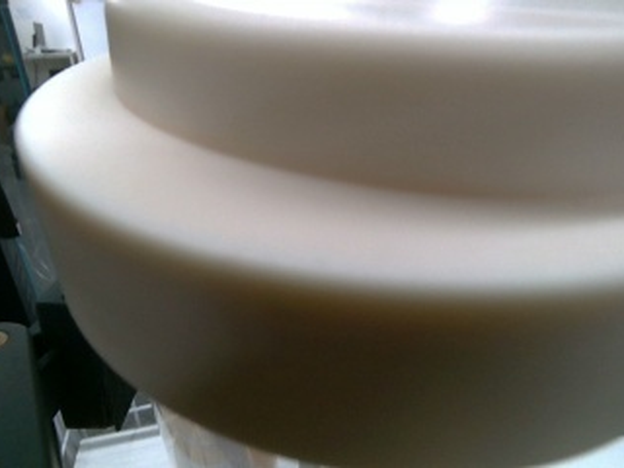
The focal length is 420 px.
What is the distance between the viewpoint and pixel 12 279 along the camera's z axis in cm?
113.1

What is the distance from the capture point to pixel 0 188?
3.620 feet

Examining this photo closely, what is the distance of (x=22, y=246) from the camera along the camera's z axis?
119.4 centimetres

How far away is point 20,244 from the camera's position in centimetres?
118.6

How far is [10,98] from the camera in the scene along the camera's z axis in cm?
124.9

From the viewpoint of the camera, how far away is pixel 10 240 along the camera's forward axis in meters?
1.126
